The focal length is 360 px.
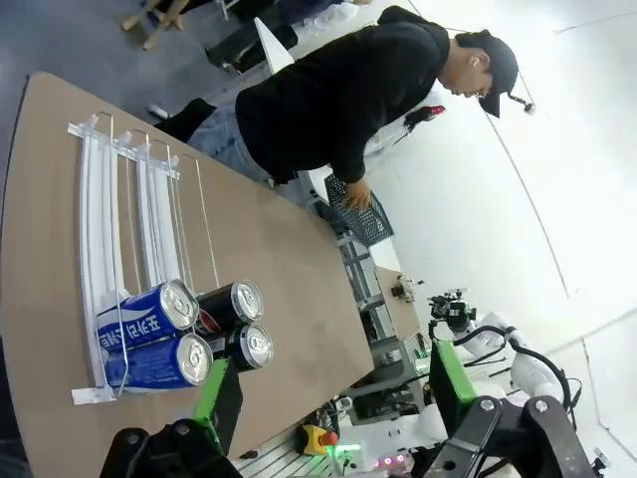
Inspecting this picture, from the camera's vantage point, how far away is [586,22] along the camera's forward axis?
2849 mm

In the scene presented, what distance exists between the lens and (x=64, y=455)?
262 millimetres

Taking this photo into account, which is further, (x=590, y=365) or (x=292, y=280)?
(x=590, y=365)

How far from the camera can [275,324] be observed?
77.4cm

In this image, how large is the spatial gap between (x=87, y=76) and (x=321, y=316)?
1557 millimetres

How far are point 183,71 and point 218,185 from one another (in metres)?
1.97

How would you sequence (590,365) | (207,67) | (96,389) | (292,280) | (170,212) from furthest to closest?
1. (590,365)
2. (207,67)
3. (292,280)
4. (170,212)
5. (96,389)

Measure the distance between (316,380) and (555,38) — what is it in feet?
15.13

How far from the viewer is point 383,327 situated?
4.61 metres

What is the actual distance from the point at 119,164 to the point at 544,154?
449.6 cm

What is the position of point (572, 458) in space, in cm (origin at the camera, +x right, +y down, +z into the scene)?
(6.5, 5.3, 6.8)

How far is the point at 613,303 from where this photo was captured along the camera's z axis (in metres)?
3.26

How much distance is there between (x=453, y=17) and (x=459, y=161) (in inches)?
71.89

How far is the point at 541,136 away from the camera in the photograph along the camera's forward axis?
3666 mm

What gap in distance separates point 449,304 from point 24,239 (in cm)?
114.1

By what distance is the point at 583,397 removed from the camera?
332.2 centimetres

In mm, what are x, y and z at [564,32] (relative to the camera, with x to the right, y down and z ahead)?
(2884, -2713, 3025)

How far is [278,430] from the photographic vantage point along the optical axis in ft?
2.08

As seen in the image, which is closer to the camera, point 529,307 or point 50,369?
point 50,369

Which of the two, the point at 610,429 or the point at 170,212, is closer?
the point at 170,212

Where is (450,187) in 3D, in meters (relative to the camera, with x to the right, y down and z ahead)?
(1.565, -0.876, 4.271)

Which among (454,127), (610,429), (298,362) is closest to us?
(298,362)

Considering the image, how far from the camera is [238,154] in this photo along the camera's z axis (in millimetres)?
925
